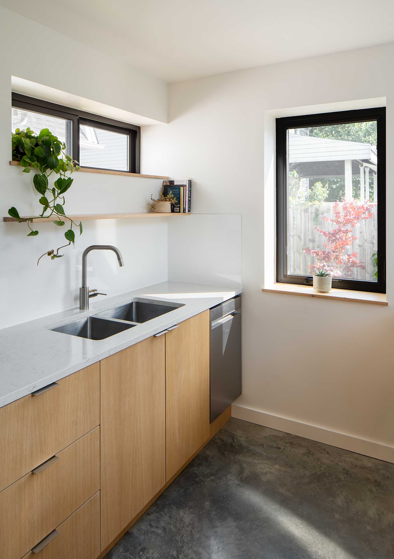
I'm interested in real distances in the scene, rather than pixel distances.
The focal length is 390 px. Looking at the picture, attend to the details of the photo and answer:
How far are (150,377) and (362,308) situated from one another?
141cm

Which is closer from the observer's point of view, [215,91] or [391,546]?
[391,546]

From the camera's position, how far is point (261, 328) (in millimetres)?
2807

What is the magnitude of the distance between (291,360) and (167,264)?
121 centimetres

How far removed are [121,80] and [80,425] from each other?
212 centimetres

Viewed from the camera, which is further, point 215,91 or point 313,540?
point 215,91

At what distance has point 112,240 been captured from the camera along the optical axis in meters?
2.59

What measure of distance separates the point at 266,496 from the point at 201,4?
250 cm

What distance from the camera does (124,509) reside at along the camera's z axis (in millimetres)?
1750

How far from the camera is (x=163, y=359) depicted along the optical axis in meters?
1.97

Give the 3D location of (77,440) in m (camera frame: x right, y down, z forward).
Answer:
(-0.45, 0.60, 1.47)

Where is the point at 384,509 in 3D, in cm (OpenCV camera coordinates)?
(96, 118, 202)

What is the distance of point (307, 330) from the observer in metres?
2.64

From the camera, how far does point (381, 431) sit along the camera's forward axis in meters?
2.45

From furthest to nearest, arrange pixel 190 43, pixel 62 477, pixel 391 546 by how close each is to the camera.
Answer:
pixel 190 43 > pixel 391 546 > pixel 62 477

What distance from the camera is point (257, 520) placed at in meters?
1.95

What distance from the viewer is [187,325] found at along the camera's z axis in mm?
2164

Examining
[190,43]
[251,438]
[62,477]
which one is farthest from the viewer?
[251,438]

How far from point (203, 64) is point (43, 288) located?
1.76 m

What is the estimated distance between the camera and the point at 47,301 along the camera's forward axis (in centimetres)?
214

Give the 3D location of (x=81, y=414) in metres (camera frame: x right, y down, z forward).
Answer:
(-0.44, 0.51, 1.48)

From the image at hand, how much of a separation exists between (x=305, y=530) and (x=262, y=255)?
1.61m

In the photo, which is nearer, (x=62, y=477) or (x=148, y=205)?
(x=62, y=477)
